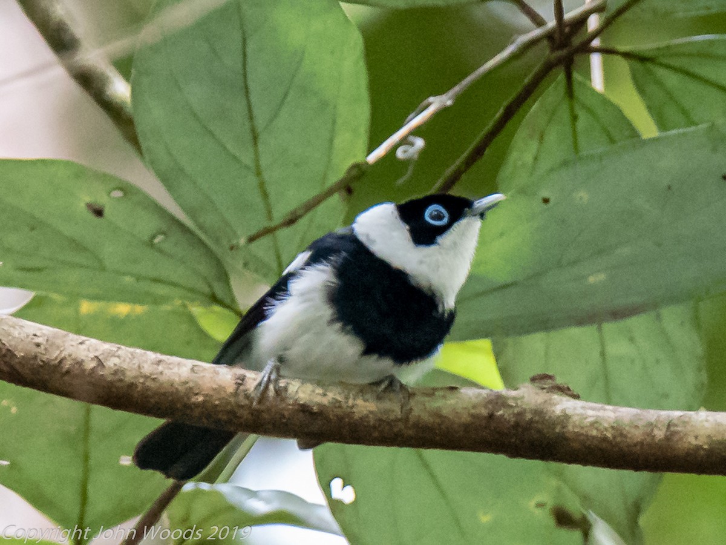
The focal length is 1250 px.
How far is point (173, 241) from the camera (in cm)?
31.8
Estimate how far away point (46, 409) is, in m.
0.325
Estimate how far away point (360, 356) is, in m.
0.353
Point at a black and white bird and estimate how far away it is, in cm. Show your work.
Pixel: (345, 312)
Opposite edges: (139, 466), (500, 193)
Apparent size = sqrt((500 - 139)^2 + (466 - 193)^2) = 453 px
Actual size: about 13.0 cm
Distance = focal length * actual size / apparent size = 1250 * 13.0 / 453 = 35.9 cm
